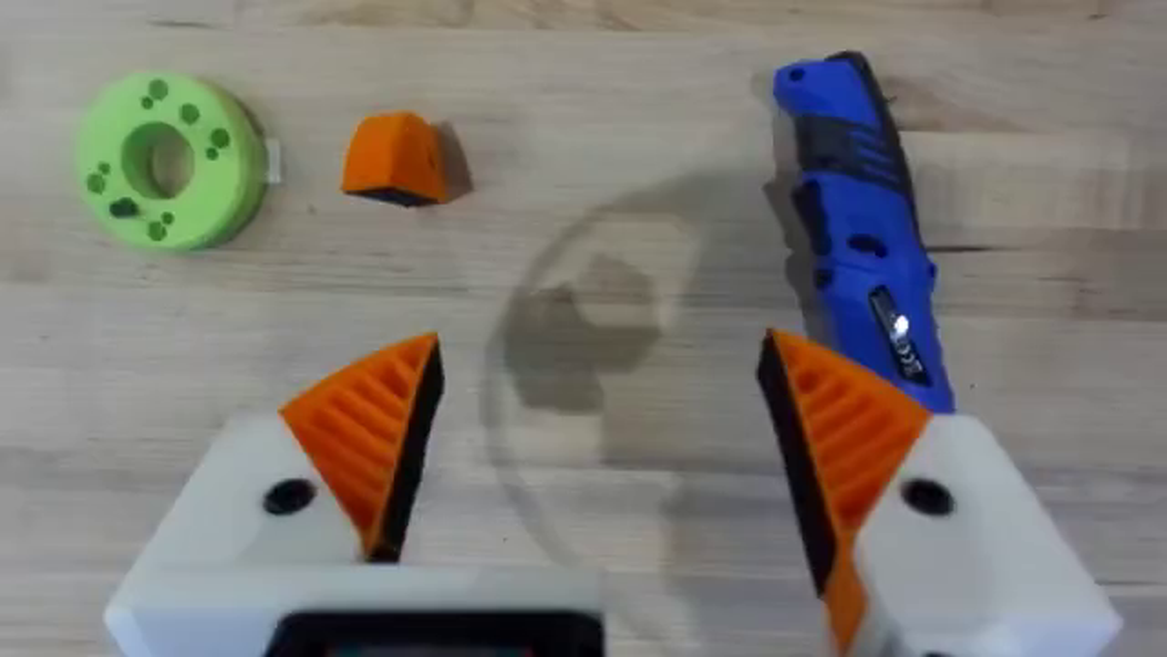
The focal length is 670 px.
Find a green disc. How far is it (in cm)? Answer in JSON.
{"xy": [155, 108], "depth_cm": 32.9}
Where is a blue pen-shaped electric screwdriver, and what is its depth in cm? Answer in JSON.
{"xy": [852, 192], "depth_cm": 30.2}
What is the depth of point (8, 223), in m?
0.36
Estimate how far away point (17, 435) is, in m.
0.37
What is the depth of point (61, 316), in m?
0.36
